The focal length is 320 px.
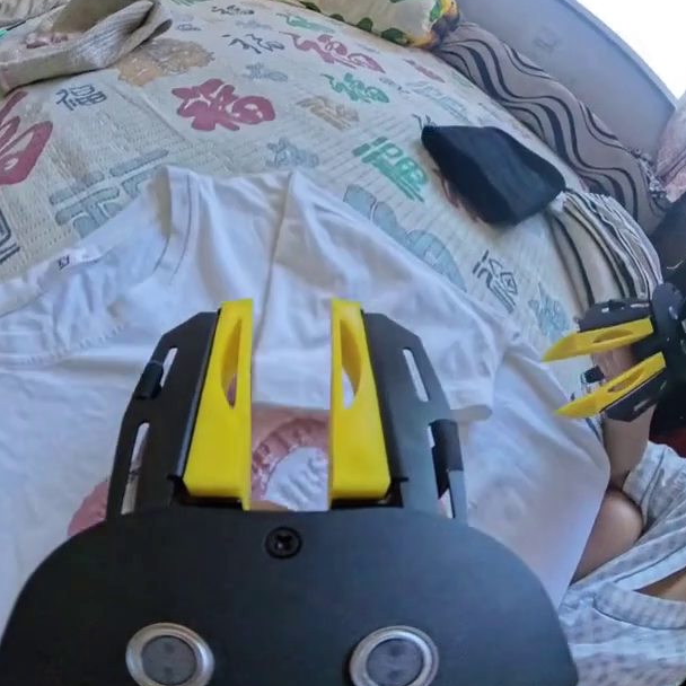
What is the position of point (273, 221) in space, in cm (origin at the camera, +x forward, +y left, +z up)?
(26.8, 6.2, 11.0)

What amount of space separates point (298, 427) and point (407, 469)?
153 mm

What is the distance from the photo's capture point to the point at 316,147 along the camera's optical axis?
33.4 cm

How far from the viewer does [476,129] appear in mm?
477

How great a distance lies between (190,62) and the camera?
0.32m

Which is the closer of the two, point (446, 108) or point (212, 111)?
point (212, 111)

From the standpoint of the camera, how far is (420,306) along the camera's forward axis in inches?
11.72

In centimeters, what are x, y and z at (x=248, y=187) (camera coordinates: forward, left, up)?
(27.3, 9.0, 15.0)

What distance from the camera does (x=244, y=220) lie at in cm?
25.8

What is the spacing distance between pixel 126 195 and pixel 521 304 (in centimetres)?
46.1

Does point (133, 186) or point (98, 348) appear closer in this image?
point (98, 348)

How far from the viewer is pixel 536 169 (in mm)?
503

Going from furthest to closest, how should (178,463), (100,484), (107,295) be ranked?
(107,295), (100,484), (178,463)

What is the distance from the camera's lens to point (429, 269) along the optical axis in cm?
32.2

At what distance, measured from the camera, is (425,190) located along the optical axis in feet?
1.24

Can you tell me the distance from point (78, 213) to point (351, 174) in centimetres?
29.2

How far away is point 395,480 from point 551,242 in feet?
1.95

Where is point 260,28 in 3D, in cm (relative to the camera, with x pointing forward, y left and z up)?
(45.2, 15.5, 68.2)

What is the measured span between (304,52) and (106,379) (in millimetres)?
663

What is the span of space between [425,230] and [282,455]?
0.28 metres

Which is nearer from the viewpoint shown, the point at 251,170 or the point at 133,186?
the point at 133,186

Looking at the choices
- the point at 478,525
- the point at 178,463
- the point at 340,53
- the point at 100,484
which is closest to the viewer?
the point at 178,463

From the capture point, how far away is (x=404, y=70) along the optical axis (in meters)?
0.60
